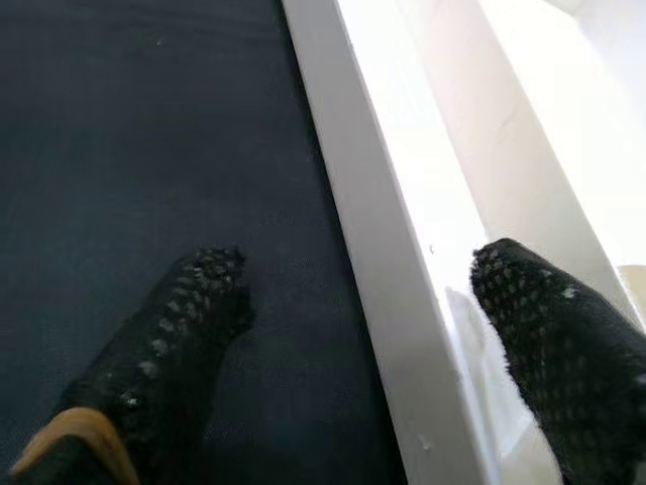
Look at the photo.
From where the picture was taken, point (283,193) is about 15.5 centimeters away.
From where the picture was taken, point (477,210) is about 18.0 centimeters away.
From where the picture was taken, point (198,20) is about 18.3 centimeters away.
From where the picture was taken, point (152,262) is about 12.7 centimeters away.
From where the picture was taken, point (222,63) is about 17.6 centimeters away.
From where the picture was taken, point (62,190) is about 12.8 centimeters away.
